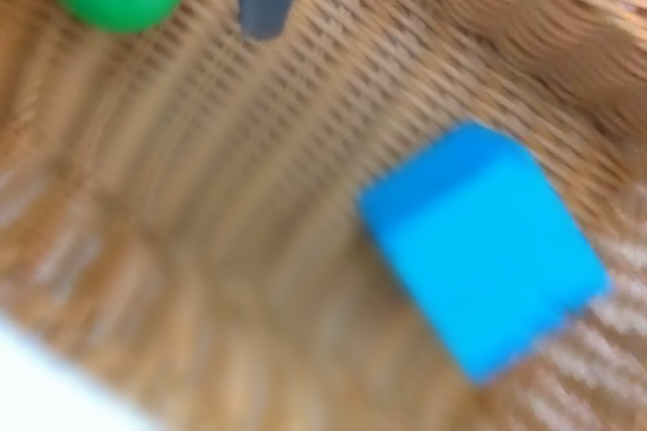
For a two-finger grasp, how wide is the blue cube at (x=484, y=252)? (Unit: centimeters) Roughly 5.1 centimetres.
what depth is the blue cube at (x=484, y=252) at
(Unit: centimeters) Roughly 21.3 centimetres.
